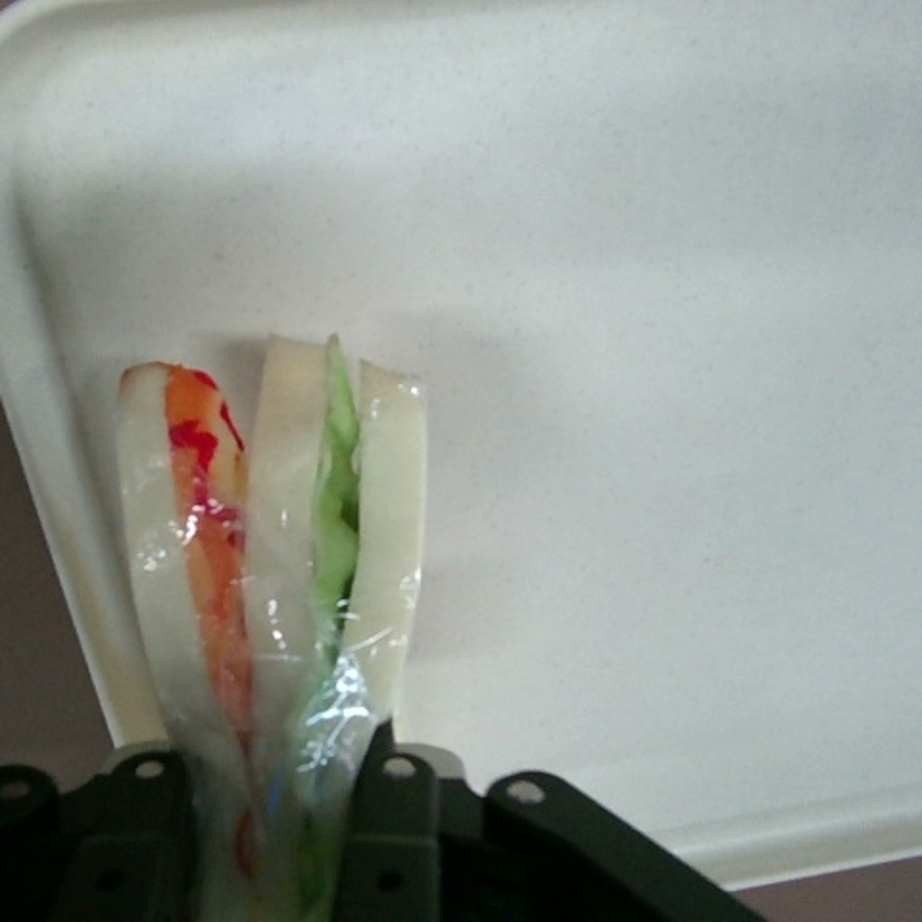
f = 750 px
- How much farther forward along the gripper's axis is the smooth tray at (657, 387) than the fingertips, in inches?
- approx. 1.1 inches
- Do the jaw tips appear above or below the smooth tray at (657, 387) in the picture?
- below
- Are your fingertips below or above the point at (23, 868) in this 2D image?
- above
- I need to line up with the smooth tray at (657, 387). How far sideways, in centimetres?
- right 8.6 centimetres
